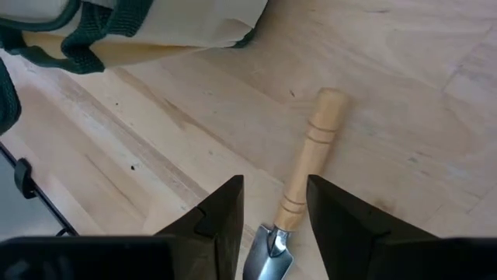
Where should a highlight box go to cover the wooden tool handle, right or left? right
If the wooden tool handle were knocked straight sideways toward the farther of the photo's left and right edges, which edge would it head for, left or right? left
